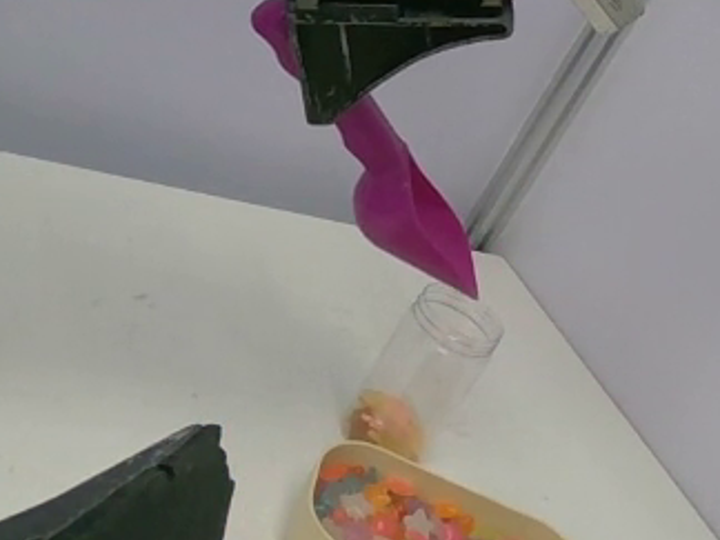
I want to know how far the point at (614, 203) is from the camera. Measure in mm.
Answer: about 946 mm
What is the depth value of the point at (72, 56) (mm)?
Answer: about 816 mm
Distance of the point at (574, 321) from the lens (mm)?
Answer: about 967 mm
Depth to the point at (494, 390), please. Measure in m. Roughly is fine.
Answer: about 0.82 m
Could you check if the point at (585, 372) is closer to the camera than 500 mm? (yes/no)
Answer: no
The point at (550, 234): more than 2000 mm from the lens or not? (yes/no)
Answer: no
